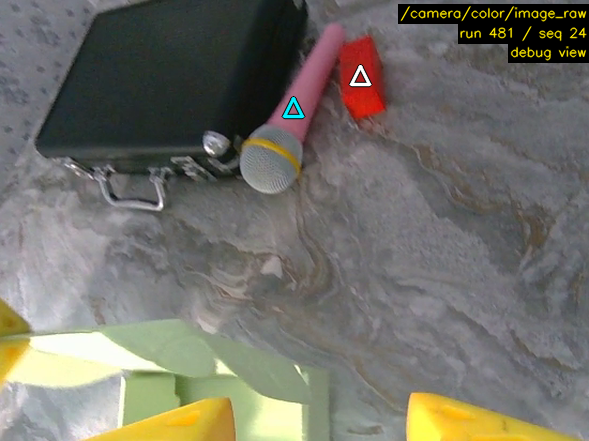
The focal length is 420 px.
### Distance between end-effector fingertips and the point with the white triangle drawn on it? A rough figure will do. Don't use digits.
Thirty-one centimetres

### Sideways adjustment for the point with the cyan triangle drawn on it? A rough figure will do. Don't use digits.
Left two centimetres

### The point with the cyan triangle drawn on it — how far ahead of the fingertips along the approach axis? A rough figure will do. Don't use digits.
Thirty-one centimetres

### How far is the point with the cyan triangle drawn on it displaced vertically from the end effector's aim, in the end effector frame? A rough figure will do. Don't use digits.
Up four centimetres

